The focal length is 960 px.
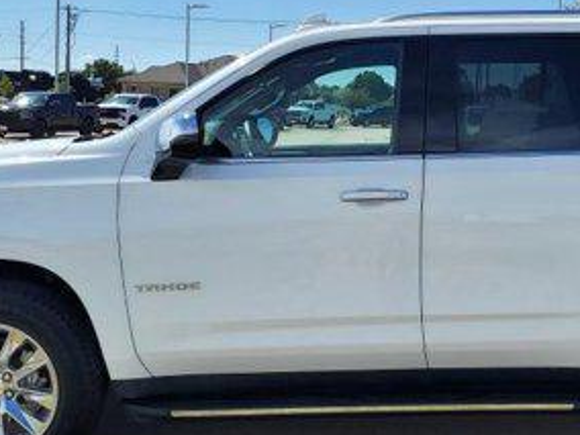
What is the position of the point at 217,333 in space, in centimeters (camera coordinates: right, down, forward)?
(-29, 47, 397)

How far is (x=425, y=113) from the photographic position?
3.95m

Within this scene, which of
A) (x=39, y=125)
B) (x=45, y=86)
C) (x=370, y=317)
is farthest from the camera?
(x=45, y=86)

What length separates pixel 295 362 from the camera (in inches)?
156

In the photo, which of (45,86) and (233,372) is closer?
(233,372)

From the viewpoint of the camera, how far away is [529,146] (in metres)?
3.88

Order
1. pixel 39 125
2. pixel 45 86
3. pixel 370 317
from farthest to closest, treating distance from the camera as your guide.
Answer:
pixel 45 86
pixel 39 125
pixel 370 317

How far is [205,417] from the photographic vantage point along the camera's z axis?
12.9ft

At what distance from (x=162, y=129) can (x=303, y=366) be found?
1.12 metres

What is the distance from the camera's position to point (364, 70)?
4080 millimetres

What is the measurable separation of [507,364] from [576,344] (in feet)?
0.98

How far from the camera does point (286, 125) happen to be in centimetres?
406

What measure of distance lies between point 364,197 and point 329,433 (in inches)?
58.2

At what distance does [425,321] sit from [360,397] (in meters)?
0.41

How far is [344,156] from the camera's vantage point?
3948mm

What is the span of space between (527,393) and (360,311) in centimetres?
77

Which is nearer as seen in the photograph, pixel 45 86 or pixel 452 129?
pixel 452 129

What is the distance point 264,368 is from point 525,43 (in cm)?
174

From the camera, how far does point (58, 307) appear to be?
4.08 meters

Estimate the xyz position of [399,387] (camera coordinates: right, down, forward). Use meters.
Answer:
(0.46, 0.70, 3.97)

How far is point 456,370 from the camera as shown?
3.94 meters

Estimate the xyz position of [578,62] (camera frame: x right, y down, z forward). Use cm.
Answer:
(122, -66, 394)

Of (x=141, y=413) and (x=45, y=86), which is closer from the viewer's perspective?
(x=141, y=413)
